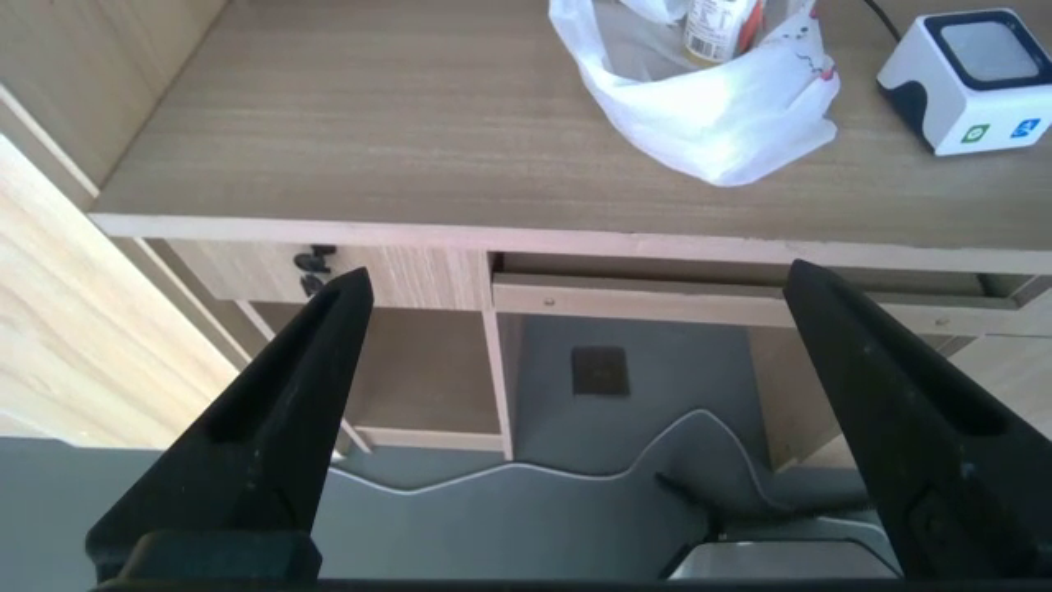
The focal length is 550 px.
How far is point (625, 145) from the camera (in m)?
0.462
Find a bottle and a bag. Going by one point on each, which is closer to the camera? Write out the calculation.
Bottle: pixel (729, 38), depth ≈ 48.4 cm
Bag: pixel (729, 120), depth ≈ 38.2 cm
Depths: 38.2 < 48.4
Closer: bag
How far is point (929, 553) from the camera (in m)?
0.083
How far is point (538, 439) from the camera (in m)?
1.034
